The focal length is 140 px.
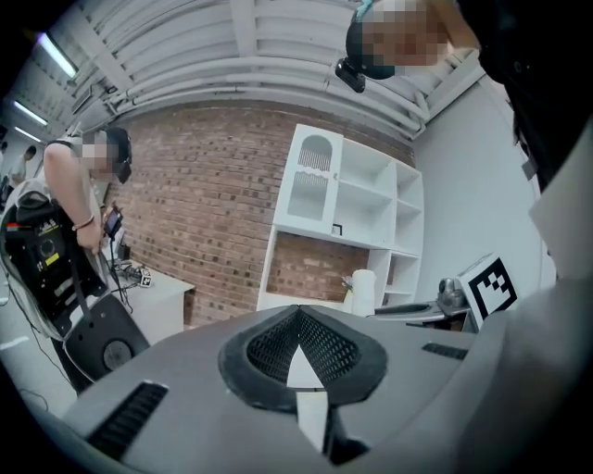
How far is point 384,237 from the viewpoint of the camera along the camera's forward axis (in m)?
0.80

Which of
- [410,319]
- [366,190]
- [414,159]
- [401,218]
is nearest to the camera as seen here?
[410,319]

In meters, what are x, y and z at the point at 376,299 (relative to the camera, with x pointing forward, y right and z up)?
(0.748, 0.491, -0.403)

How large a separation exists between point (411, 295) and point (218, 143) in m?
1.91

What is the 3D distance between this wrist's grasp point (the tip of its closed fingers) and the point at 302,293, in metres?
0.93

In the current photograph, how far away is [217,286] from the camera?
0.90 m

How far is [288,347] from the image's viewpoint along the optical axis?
8.9 cm

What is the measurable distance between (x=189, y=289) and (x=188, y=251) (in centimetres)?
28.4

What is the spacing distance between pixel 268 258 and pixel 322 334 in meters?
0.62

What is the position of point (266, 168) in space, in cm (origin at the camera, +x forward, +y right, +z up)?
(101.8, -24.0, 52.2)

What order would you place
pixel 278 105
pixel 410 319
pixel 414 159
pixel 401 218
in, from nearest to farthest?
pixel 410 319 → pixel 401 218 → pixel 278 105 → pixel 414 159

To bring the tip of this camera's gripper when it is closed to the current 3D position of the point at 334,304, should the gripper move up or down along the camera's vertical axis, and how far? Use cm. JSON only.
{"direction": "down", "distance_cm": 43.4}

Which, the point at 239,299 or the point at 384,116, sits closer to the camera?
the point at 239,299

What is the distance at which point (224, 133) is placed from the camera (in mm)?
1004

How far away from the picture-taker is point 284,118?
42.64 inches

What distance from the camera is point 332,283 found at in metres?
0.99

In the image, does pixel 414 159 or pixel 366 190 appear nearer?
pixel 366 190

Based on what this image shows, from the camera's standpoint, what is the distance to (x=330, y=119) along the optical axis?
114.0 centimetres

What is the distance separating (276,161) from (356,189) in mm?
654

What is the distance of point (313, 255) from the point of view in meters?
1.00

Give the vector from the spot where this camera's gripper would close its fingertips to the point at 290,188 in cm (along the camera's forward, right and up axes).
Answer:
(58.2, -4.2, 29.0)

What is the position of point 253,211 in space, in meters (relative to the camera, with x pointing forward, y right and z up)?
(0.979, -0.316, 0.167)

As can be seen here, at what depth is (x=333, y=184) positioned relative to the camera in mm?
717

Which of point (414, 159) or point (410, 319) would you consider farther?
point (414, 159)

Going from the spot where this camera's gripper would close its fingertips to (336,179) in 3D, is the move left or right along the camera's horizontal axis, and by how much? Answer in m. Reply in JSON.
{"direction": "right", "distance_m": 0.210}

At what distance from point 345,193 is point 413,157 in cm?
129.5

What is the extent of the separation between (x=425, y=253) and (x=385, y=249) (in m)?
0.68
